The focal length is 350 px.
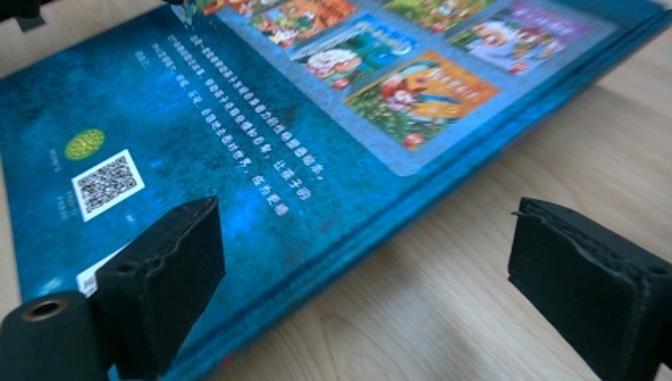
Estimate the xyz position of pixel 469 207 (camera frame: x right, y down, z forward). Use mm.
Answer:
(65, 8, 166)

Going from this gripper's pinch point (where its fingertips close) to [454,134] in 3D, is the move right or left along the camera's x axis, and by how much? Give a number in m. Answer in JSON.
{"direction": "right", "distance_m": 0.036}

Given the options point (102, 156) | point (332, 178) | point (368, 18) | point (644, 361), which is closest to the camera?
point (644, 361)

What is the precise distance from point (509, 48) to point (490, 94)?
3.2 cm

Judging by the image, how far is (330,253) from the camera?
0.112 m

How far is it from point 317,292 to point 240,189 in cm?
4.9

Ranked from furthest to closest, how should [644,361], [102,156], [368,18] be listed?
[368,18]
[102,156]
[644,361]

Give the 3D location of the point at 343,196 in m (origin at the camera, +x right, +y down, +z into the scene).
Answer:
(0.003, 0.002, 0.122)

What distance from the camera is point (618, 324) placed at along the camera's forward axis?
6.1 cm

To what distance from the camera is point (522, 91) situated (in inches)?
5.44

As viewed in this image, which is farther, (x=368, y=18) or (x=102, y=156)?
(x=368, y=18)

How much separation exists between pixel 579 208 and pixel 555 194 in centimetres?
1.2

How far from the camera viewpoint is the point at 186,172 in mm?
138

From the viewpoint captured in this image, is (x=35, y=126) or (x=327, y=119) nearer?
(x=327, y=119)

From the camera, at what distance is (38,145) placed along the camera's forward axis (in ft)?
0.518

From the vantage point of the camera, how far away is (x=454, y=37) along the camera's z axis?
163 millimetres

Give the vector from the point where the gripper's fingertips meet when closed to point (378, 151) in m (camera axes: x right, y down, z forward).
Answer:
(0.007, -0.021, 0.018)

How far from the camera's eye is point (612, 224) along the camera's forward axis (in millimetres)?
154

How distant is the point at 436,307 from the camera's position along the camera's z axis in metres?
0.143

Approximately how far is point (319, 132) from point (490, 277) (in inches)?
3.74

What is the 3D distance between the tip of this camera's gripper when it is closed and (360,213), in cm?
0.5

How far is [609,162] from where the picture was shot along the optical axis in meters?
0.172

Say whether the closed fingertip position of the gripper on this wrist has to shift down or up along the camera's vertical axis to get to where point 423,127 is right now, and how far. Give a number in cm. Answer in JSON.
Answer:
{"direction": "up", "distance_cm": 3.1}

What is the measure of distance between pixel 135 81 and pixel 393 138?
137 millimetres

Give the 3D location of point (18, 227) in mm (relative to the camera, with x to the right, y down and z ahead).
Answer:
(-124, 15, 134)

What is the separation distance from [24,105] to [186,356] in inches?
6.65

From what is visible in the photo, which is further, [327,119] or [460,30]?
[460,30]
